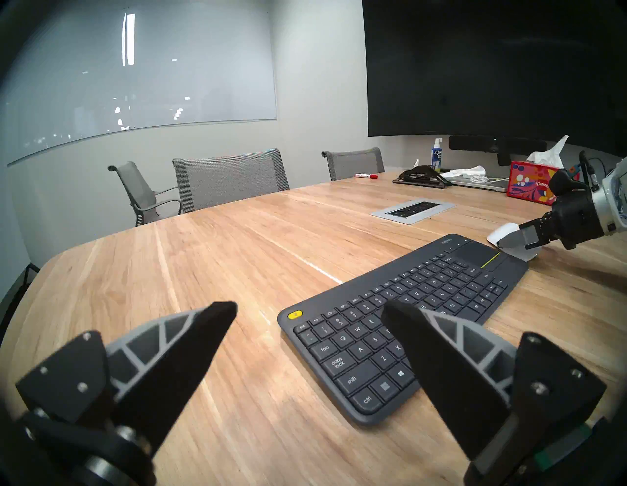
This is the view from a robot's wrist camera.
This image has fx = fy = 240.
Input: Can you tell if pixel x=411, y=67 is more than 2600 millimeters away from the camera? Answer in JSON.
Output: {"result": false}
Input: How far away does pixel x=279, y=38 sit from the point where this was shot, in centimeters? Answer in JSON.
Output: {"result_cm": 220.9}
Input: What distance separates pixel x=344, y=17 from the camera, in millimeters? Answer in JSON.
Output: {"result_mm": 1542}
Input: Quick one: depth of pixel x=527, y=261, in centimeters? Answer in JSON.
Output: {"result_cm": 33.4}
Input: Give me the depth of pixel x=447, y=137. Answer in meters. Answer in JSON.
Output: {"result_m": 1.282}
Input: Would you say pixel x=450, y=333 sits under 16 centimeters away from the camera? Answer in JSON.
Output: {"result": true}
